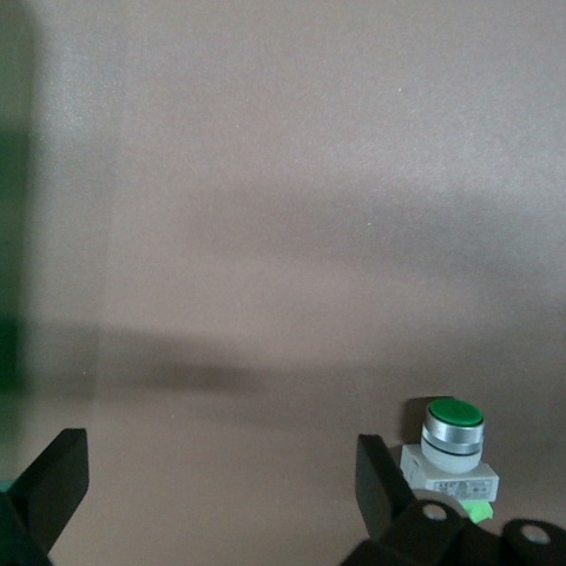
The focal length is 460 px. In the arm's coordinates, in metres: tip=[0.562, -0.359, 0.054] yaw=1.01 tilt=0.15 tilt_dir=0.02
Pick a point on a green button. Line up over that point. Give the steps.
Green button: pixel (453, 412)
Where the gripper would land: (219, 388)
Error right in the picture ≈ 0.113 m
Error up in the picture ≈ -0.013 m
Picture right, in the arm's axes = (cos(yaw), sin(yaw)) = (cos(1.01), sin(1.01)) = (0.532, 0.847)
Picture up, in the arm's axes = (-sin(yaw), cos(yaw)) = (-0.847, 0.532)
Move = error right × picture right + error up × picture up = 0.113 × (0.532, 0.847) + (-0.013) × (-0.847, 0.532) = (0.071, 0.089) m
Goal = tip + move = (0.562, -0.359) + (0.071, 0.089) = (0.633, -0.270) m
Distance to move = √(0.071² + 0.089²) = 0.114 m
Lined up before the move (within 0.02 m)? 0.114 ≥ 0.02, so no
